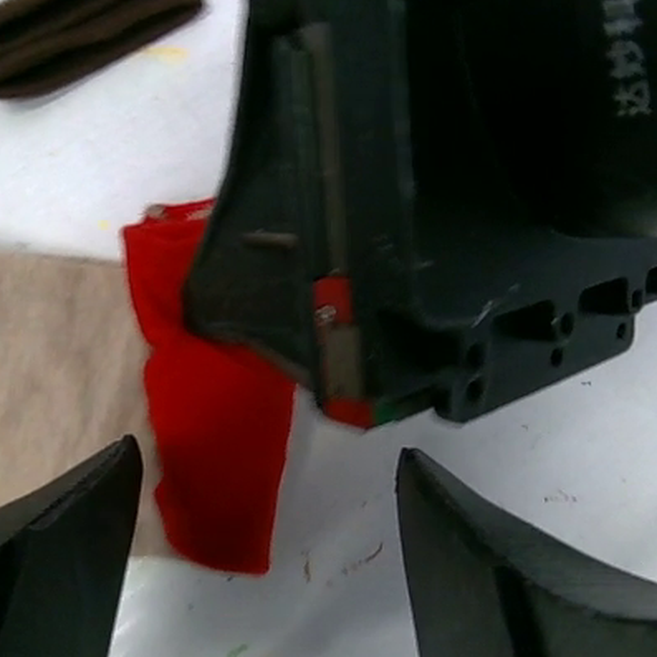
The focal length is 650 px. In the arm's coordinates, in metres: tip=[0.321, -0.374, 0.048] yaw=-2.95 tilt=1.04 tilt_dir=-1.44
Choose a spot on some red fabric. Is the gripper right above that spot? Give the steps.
Red fabric: pixel (220, 404)
Going straight down, the gripper lands at: (264, 463)
Error right in the picture ≈ -0.011 m
Error up in the picture ≈ 0.014 m
Picture right, in the arm's axes = (cos(yaw), sin(yaw)) = (cos(-2.95), sin(-2.95)) = (-0.982, -0.190)
Picture up, in the arm's axes = (-sin(yaw), cos(yaw)) = (0.190, -0.982)
Move = error right * picture right + error up * picture up = -0.011 * (-0.982, -0.190) + 0.014 * (0.190, -0.982) = (0.013, -0.012) m
Goal = tip + move = (0.321, -0.374) + (0.013, -0.012) = (0.334, -0.386) m
Distance to move = sqrt(0.013^2 + (-0.012)^2) = 0.018 m
Lined up (within 0.02 m)? 0.018 < 0.02, so yes
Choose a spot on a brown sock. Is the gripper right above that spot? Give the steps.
Brown sock: pixel (33, 38)
Going straight down, the gripper lands at: (264, 463)
Error right in the picture ≈ -0.066 m
Error up in the picture ≈ 0.116 m
Picture right, in the arm's axes = (cos(yaw), sin(yaw)) = (cos(-2.95), sin(-2.95)) = (-0.982, -0.190)
Picture up, in the arm's axes = (-sin(yaw), cos(yaw)) = (0.190, -0.982)
Move = error right * picture right + error up * picture up = -0.066 * (-0.982, -0.190) + 0.116 * (0.190, -0.982) = (0.087, -0.101) m
Goal = tip + move = (0.321, -0.374) + (0.087, -0.101) = (0.408, -0.475) m
Distance to move = sqrt(0.087^2 + (-0.101)^2) = 0.133 m
Lined up (within 0.02 m)? 0.133 >= 0.02, so no
